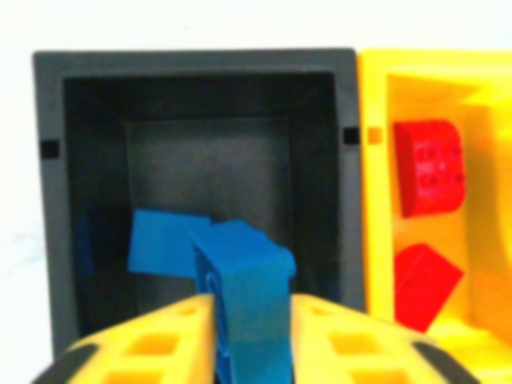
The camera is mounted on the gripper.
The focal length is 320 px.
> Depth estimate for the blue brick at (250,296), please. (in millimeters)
84 millimetres
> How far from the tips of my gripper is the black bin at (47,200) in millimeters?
82 millimetres
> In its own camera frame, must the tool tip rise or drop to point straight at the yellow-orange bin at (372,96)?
up
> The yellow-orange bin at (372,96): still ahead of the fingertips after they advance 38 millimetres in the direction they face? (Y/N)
Y
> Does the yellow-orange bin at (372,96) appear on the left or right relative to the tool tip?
right
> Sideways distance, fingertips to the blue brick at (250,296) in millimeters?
1 millimetre left
